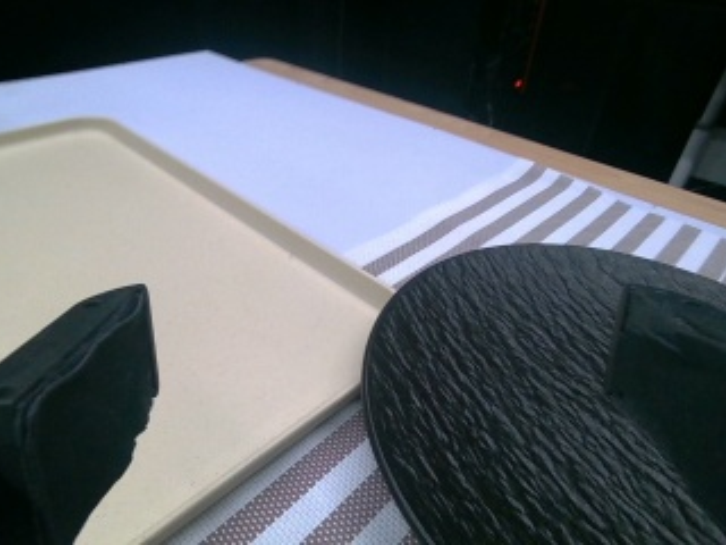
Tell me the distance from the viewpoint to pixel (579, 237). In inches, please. 12.9
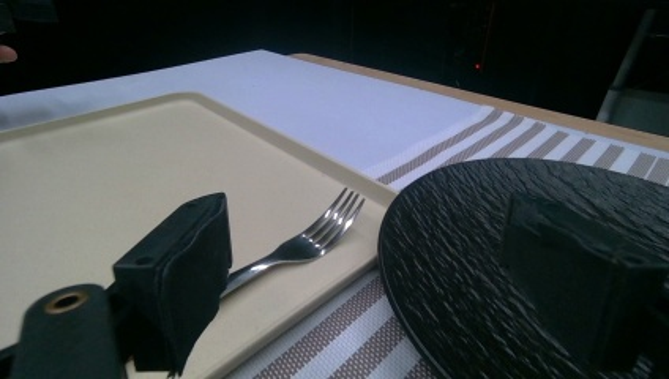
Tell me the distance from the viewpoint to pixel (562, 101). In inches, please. 57.3
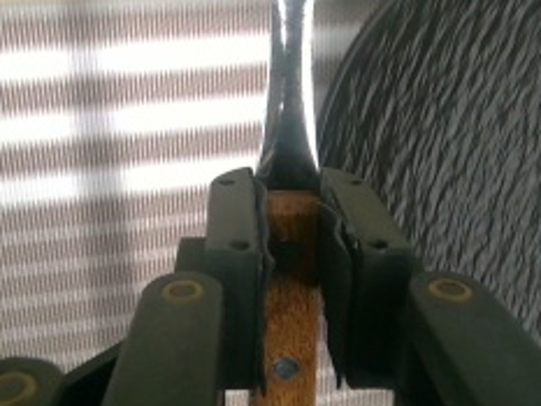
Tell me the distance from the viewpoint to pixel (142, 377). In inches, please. 2.2
